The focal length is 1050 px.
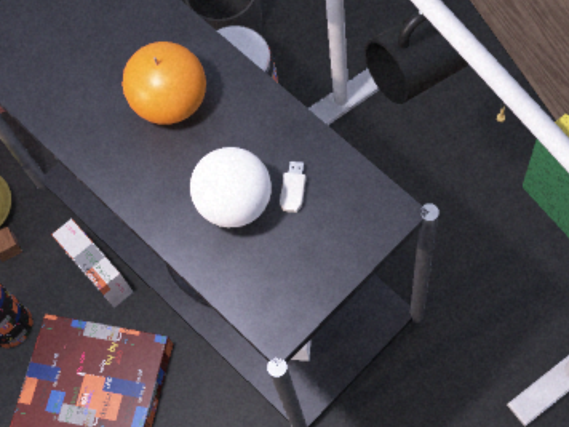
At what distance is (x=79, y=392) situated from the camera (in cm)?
115.8

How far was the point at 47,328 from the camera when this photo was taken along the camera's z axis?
3.896ft

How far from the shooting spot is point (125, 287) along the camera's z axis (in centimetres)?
120.0

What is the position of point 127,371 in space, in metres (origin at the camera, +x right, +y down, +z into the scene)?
(-0.170, 0.172, 1.162)

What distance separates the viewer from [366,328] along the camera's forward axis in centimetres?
117.4

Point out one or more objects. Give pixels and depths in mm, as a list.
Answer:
- ball (230, 187): 850 mm
- USB stick (293, 187): 905 mm

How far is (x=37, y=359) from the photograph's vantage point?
46.28 inches

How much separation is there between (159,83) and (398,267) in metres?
0.435

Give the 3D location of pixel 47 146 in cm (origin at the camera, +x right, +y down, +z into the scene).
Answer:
(-20.9, -5.9, 94.9)

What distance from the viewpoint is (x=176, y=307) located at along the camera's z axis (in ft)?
3.944

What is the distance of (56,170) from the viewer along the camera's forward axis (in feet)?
4.193

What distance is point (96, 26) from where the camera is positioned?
99.1 cm
